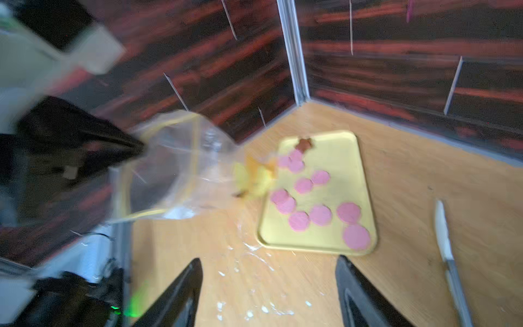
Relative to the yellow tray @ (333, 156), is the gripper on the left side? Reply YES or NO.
YES

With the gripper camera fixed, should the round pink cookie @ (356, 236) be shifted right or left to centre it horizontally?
left

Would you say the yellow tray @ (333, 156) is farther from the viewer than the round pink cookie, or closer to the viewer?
farther

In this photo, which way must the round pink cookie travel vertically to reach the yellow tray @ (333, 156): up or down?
up

